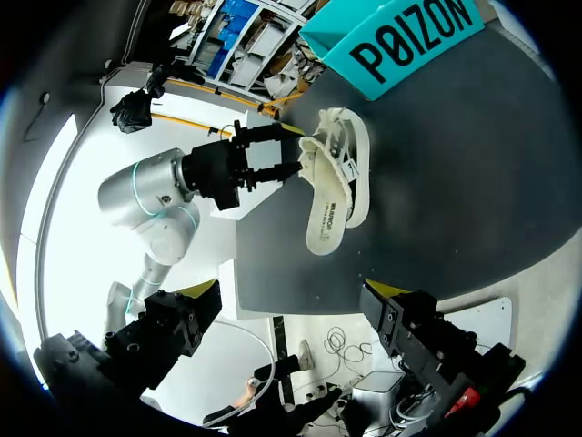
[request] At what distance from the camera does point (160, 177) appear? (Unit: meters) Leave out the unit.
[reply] 0.23
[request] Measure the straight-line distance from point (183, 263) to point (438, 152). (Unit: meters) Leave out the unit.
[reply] 1.72
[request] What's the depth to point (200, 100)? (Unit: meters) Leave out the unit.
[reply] 1.76
